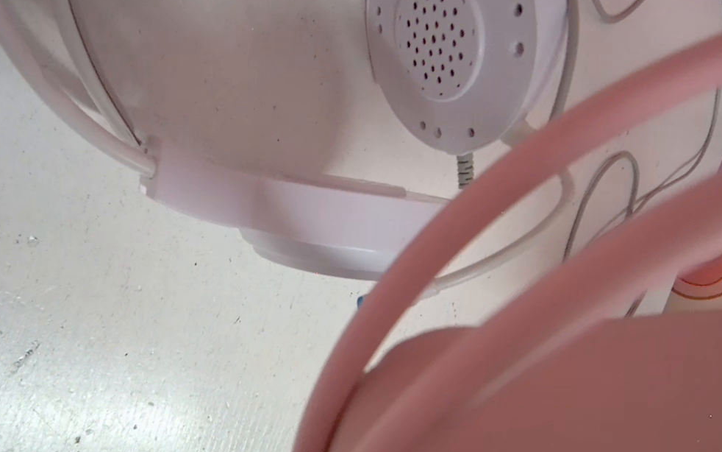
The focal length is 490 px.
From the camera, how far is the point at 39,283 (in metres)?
0.180

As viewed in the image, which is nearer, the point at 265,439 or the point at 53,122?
the point at 53,122

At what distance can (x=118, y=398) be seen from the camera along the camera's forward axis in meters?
0.213

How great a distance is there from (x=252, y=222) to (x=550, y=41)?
0.419ft

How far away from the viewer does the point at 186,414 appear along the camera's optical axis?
239 mm

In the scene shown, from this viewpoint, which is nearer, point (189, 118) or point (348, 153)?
point (189, 118)

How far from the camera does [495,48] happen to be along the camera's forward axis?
0.678 ft

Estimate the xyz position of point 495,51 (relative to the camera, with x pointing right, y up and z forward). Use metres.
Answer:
(0.051, 0.063, 0.207)

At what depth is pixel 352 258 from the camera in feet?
0.567

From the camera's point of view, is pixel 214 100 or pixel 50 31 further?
pixel 214 100

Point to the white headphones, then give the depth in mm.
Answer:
(437,11), 219 mm

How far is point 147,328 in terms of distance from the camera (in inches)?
8.48

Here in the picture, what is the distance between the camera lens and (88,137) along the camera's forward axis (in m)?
0.176

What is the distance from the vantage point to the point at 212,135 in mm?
218

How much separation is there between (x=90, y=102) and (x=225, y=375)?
5.58 inches

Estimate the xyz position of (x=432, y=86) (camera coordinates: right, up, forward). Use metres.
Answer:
(0.031, 0.059, 0.237)

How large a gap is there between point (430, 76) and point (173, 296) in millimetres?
152

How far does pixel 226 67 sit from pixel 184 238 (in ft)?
0.243
